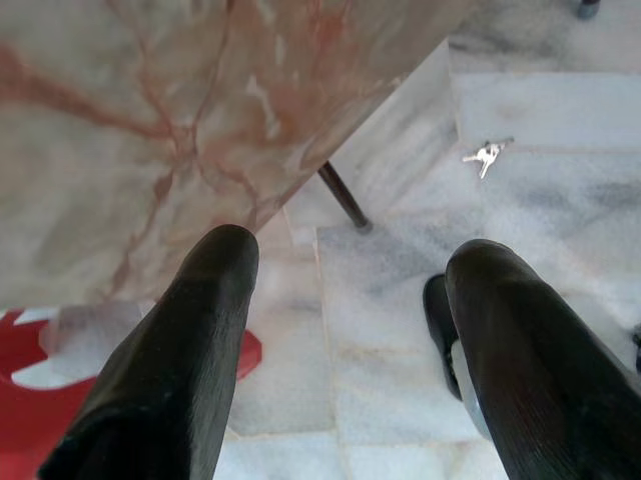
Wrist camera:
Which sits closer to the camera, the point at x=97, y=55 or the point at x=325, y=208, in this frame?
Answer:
the point at x=97, y=55
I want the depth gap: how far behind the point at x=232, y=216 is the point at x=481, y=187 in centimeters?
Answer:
25.8 centimetres
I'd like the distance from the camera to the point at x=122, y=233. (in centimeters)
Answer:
28.4 centimetres
